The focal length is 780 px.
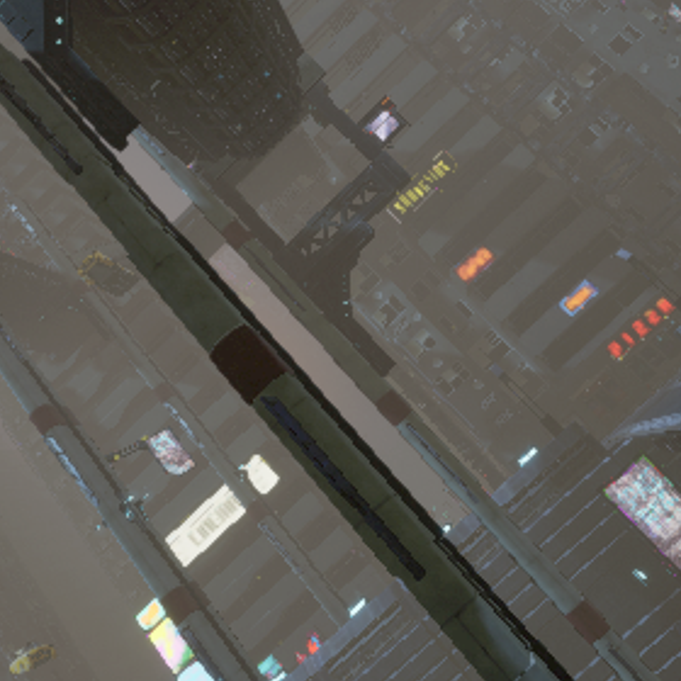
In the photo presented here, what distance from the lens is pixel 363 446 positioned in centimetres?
1307

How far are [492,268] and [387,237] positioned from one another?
26.9 ft

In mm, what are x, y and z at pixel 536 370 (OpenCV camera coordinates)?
(12288, 1814, 51259)

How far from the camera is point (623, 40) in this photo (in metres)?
53.5

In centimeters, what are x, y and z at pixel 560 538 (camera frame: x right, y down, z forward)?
(1014, 921, 3809)

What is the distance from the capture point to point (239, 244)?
2976cm

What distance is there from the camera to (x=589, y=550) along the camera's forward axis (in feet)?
124

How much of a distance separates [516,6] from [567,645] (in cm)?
4158

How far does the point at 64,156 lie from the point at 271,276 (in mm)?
15249

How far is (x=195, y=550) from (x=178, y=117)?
36.4 meters

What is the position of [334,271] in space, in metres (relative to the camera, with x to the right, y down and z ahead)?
(-0.35, -2.72, 29.85)

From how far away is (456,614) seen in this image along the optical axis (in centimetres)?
1151

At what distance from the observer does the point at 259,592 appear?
176 ft

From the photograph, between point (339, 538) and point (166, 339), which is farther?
point (166, 339)

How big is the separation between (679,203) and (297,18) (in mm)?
29220

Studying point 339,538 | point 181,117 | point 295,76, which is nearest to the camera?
point 181,117

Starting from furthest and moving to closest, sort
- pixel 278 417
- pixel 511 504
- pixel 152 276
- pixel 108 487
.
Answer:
pixel 511 504 → pixel 108 487 → pixel 152 276 → pixel 278 417

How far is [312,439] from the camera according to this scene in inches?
478

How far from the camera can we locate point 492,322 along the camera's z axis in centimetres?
5262

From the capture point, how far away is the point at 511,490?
130ft

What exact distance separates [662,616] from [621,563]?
2.68 metres

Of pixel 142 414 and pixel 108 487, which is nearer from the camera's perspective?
pixel 108 487

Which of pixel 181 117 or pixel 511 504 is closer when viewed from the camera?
pixel 181 117
